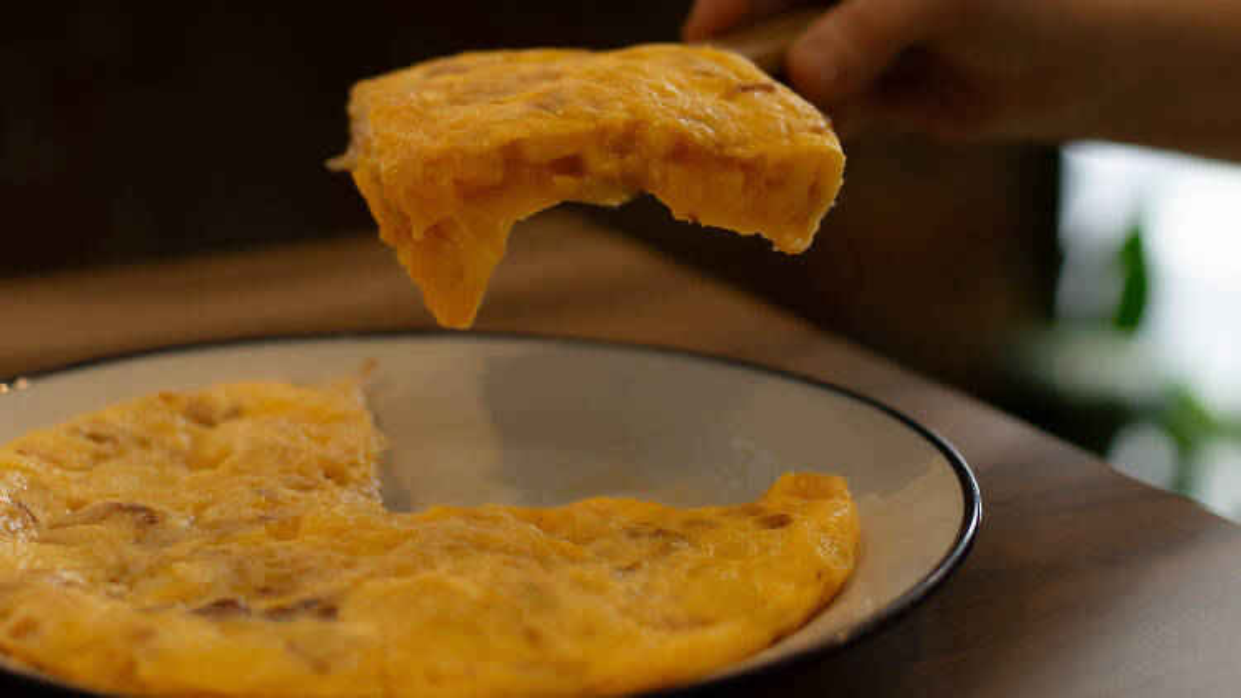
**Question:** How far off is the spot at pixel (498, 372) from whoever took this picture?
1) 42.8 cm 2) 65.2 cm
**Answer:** 1

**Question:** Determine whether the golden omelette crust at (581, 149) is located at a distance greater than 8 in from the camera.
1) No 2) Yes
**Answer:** 2

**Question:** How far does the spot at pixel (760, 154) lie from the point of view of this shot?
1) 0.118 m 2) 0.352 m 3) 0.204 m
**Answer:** 2

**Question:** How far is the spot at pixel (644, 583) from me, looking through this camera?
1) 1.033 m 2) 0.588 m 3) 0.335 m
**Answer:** 3

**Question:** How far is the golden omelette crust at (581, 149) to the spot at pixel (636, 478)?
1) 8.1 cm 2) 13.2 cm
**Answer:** 1

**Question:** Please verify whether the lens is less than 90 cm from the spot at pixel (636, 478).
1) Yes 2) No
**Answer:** 1

